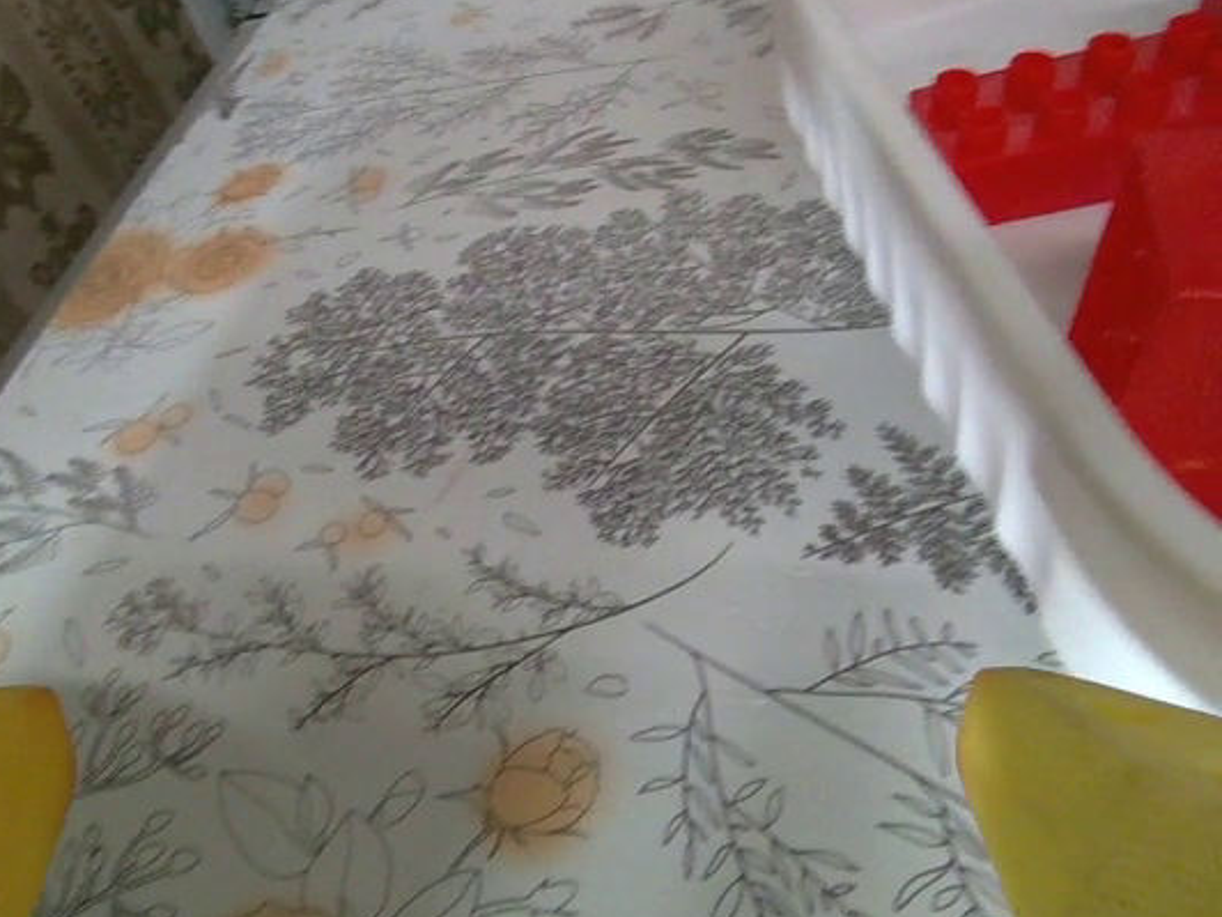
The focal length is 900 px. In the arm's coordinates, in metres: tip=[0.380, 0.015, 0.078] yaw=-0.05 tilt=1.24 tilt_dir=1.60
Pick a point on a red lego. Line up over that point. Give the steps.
Red lego: at (1034, 132)
Spot straight below the gripper: (603, 891)
Gap right in the picture ≈ 0.110 m
Gap up in the picture ≈ 0.131 m
Picture right, in the arm's axes = (cos(yaw), sin(yaw)) = (cos(-0.05), sin(-0.05)) = (0.999, -0.050)
Picture up, in the arm's axes = (-sin(yaw), cos(yaw)) = (0.050, 0.999)
Move = gap right · picture right + gap up · picture up = 0.110 · (0.999, -0.050) + 0.131 · (0.050, 0.999) = (0.116, 0.125) m
New position = tip + move = (0.380, 0.015) + (0.116, 0.125) = (0.496, 0.140) m
Length of the move = √(0.116² + 0.125²) = 0.171 m
Lined up before the move (within 0.02 m)? 0.171 ≥ 0.02, so no
